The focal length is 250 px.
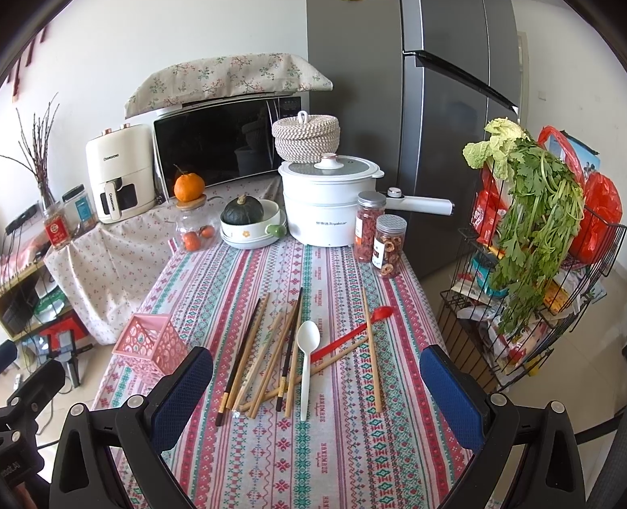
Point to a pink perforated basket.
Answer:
(152,343)

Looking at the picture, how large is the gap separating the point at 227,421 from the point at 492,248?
52.5 cm

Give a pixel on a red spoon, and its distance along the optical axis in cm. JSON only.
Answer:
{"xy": [352, 332], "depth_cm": 37.3}

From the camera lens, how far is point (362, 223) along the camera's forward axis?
1.593 ft

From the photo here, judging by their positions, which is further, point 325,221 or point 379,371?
point 325,221

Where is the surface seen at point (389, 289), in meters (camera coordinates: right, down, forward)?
(0.145, 0.065, 0.459)

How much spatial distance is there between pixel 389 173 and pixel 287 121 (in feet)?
1.094

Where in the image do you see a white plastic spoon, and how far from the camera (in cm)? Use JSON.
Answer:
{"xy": [306, 356], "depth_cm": 32.9}

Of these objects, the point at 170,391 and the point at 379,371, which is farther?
the point at 379,371

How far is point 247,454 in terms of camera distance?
21.5cm

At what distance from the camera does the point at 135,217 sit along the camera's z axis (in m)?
0.619

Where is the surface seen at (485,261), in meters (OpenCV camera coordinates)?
(0.339, 0.007, 0.405)

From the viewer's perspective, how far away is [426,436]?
21.6cm

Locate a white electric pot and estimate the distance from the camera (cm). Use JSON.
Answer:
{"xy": [324, 203], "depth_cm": 50.0}

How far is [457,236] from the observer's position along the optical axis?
35.59 inches

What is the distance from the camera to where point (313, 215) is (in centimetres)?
52.2

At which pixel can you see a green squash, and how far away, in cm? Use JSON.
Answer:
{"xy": [248, 219], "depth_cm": 55.6}

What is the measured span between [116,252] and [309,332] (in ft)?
2.264

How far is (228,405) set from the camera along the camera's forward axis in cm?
26.9

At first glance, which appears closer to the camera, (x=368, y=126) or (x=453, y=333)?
(x=453, y=333)

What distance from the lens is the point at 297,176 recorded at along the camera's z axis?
48.8 centimetres

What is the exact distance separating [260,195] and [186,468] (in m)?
0.762
